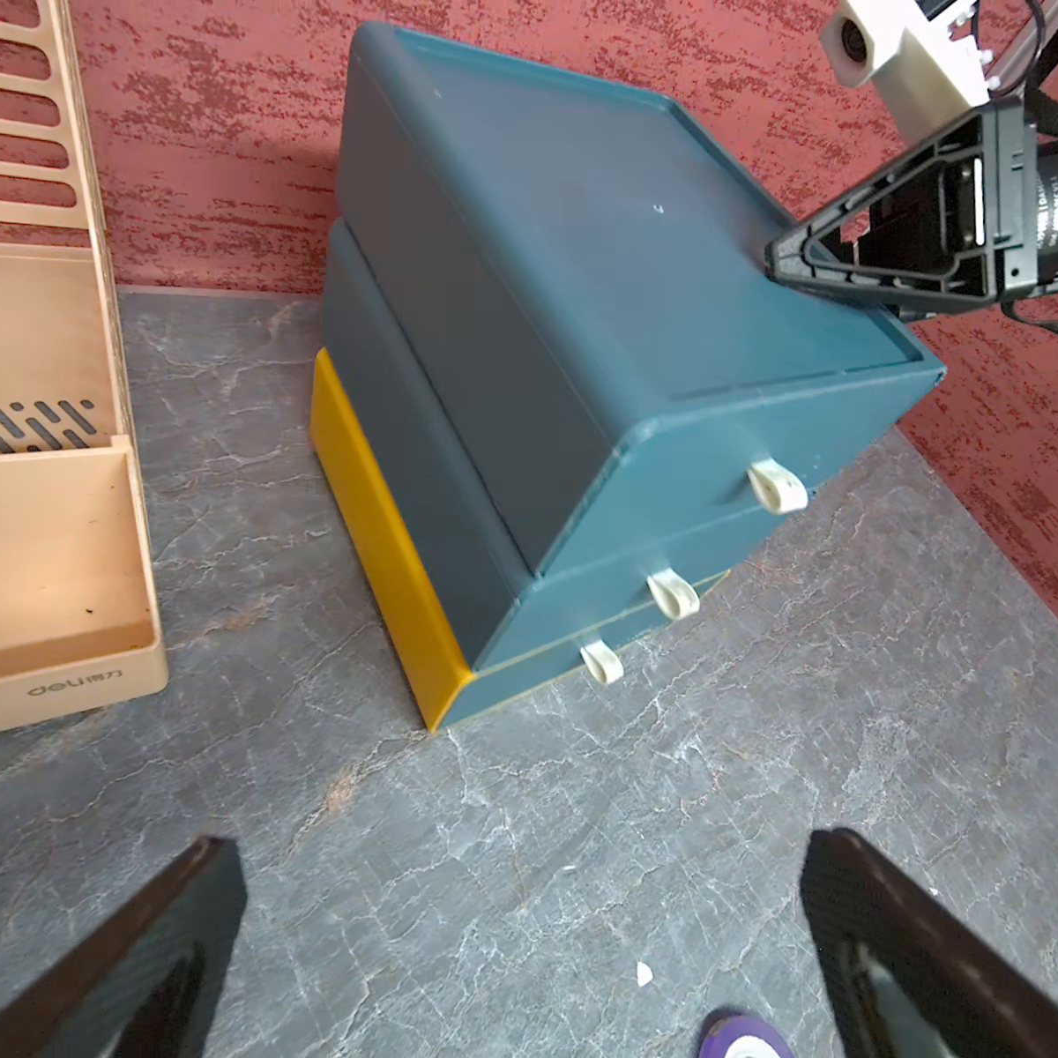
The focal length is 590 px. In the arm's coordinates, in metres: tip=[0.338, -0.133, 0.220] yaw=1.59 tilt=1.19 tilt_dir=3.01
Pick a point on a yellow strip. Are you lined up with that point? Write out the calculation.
Yellow strip: at (398, 578)
Spot straight below the gripper: (347, 978)
Gap right in the picture ≈ -0.009 m (measured parallel to the ground, though from here the point appears right of the landing spot)
Gap up in the picture ≈ 0.150 m
Picture right, in the arm's axes = (cos(yaw), sin(yaw)) = (cos(1.59), sin(1.59)) = (-0.019, 1.000)
Picture up, in the arm's axes = (-sin(yaw), cos(yaw)) = (-1.000, -0.019)
Move = gap right × picture right + gap up × picture up = -0.009 × (-0.019, 1.000) + 0.150 × (-1.000, -0.019) = (-0.150, -0.012) m
Target = tip + move = (0.338, -0.133) + (-0.150, -0.012) = (0.188, -0.145) m
Length of the move = √((-0.150)² + (-0.012)²) = 0.150 m
Lined up (within 0.02 m)? 0.150 ≥ 0.02, so no
